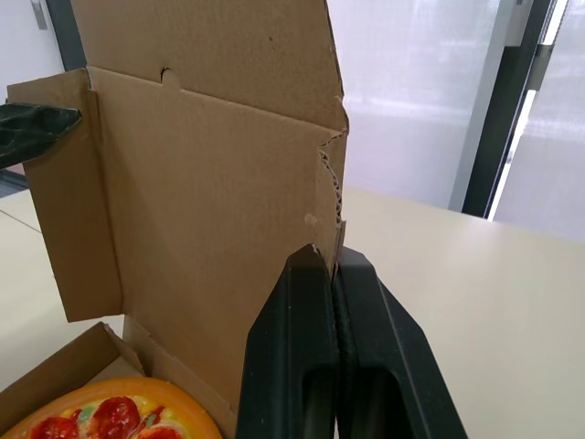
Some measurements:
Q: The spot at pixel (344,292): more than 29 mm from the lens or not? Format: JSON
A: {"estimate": true}
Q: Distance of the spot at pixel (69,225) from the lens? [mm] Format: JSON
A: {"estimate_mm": 217}
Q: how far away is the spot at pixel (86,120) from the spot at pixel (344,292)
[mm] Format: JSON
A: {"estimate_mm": 192}
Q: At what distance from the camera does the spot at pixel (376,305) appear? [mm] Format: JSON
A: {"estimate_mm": 68}
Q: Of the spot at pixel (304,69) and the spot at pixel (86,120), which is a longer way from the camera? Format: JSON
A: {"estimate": "spot at pixel (86,120)"}
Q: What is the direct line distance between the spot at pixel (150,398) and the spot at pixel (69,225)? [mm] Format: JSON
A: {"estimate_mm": 121}
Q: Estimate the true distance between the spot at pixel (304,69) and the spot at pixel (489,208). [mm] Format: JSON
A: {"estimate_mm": 781}
